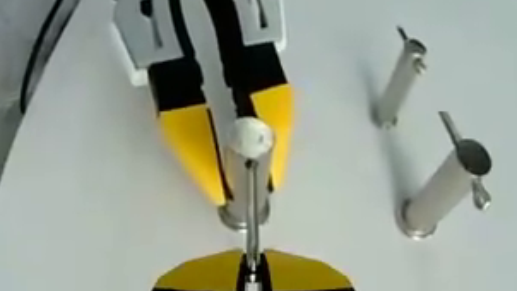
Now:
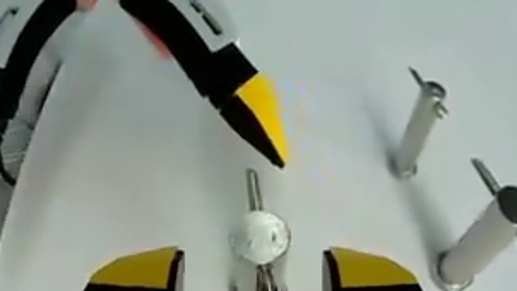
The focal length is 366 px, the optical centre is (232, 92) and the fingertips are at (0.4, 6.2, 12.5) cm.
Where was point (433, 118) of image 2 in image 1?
[413, 74]
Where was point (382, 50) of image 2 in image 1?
[385, 8]
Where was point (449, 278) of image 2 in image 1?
[412, 224]
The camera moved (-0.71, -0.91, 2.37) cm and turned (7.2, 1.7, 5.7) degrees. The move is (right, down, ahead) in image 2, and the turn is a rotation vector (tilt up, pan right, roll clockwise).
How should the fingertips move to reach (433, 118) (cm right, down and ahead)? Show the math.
Same point in image 1: (413, 74)
Lens distortion: too large to triangulate
Depth by eye: about 16.2 cm
Right of the camera: about 10.0 cm
Down from the camera: about 1.3 cm
From the fingertips = (right, down, depth) - fingertips = (10.0, 1.3, 16.2) - (0.4, 6.2, 12.5) = (9.6, -4.9, 3.7) cm
Between the fingers? no
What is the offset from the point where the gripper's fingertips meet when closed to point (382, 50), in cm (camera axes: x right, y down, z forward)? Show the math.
Same point in image 1: (385, 8)
Lens distortion: too large to triangulate
Depth by eye: about 29.8 cm
Right of the camera: about 13.0 cm
Down from the camera: about -3.7 cm
From the fingertips = (right, down, depth) - fingertips = (13.0, -3.7, 29.8) - (0.4, 6.2, 12.5) = (12.6, -9.9, 17.3) cm
Between the fingers? no
